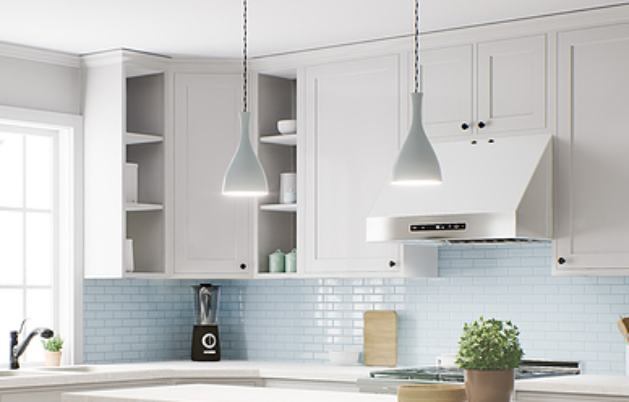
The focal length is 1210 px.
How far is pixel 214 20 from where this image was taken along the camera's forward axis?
5368 millimetres

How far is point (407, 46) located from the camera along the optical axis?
5.78 m

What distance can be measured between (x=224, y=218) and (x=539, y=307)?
5.41 ft

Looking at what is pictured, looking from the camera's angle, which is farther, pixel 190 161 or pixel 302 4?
pixel 190 161

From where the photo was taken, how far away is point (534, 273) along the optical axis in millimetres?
5712

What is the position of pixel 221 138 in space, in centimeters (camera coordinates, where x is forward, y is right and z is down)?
(624, -48, -32)

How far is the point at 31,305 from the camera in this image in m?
6.01

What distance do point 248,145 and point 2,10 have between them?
5.25 ft

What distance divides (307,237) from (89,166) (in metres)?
1.18

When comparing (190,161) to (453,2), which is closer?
(453,2)

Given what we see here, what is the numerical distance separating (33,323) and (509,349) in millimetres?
3217

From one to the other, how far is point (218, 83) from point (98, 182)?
0.80 meters

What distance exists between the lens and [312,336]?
644 centimetres

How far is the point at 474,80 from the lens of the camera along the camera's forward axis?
5.56 metres

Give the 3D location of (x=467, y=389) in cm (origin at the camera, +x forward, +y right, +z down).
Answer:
(352, 44, 55)

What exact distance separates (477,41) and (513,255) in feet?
3.34

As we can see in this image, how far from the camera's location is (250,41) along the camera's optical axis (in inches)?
231

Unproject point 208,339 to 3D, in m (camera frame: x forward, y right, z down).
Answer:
(6.45, -0.57, 0.74)

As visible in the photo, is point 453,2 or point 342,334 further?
point 342,334

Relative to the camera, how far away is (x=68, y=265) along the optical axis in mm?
6089

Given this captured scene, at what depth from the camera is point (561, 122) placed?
532 centimetres
